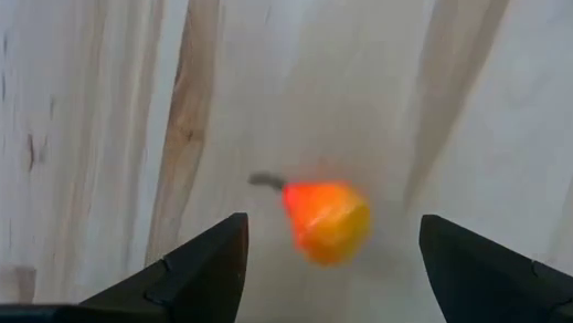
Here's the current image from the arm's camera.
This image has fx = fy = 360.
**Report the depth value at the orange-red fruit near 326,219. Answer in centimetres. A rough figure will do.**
~13 cm

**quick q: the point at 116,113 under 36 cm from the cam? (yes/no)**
yes

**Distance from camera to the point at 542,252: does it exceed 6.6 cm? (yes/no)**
yes

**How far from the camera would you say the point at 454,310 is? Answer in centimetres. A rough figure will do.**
~8 cm

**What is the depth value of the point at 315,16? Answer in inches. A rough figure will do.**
~6 in

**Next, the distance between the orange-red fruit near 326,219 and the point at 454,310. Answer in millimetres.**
~53 mm

